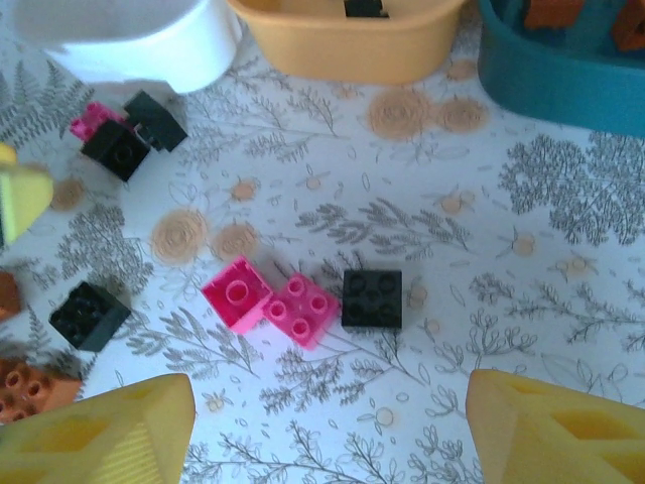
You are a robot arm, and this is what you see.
is the black lego at [372, 298] nearer to camera compared to the spot at pixel [531, 431]
Answer in JSON.
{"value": false}
How far is the spot at pixel [85, 384] from me, looking through this camera? Measure in millimetres. Answer in JSON.
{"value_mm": 240}
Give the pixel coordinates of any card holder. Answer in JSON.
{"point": null}
Please report the distance between the lens and the spot at pixel [377, 228]. Measure in millimetres. Answer in JSON.
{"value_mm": 246}
